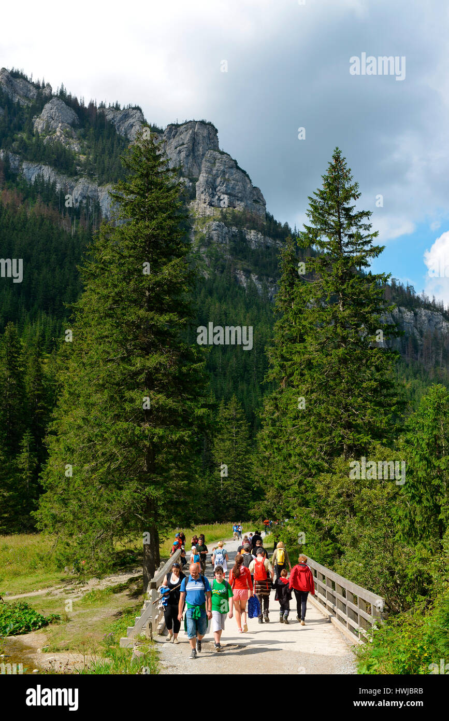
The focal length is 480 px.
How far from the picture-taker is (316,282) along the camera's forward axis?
66.0 feet

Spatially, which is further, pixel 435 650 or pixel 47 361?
pixel 47 361

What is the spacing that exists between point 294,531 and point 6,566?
14.7 meters

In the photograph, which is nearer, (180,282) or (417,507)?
(417,507)

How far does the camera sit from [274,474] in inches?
1055

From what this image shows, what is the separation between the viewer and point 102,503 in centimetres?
1560

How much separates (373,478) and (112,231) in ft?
45.3

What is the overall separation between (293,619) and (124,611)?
610 centimetres

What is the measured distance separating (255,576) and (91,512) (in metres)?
6.29

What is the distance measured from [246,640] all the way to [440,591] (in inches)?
160

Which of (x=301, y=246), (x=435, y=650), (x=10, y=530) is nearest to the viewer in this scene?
(x=435, y=650)

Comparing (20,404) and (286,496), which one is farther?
(20,404)

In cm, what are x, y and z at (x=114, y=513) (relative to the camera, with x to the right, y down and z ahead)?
(-360, 501, 1570)

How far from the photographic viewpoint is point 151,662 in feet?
25.7

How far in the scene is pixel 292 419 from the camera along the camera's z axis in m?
21.4

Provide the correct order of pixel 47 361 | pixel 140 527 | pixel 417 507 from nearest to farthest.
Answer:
pixel 417 507
pixel 140 527
pixel 47 361

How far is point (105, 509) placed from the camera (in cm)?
1577

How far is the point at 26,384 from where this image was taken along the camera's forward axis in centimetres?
5200

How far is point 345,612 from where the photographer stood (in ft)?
38.3

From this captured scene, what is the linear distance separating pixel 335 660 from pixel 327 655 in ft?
1.36

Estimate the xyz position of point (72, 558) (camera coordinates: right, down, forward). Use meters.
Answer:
(-5.04, 6.56, 15.88)

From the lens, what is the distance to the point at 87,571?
53.8 ft

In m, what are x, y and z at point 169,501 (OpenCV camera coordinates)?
(-1.95, 4.94, 16.84)
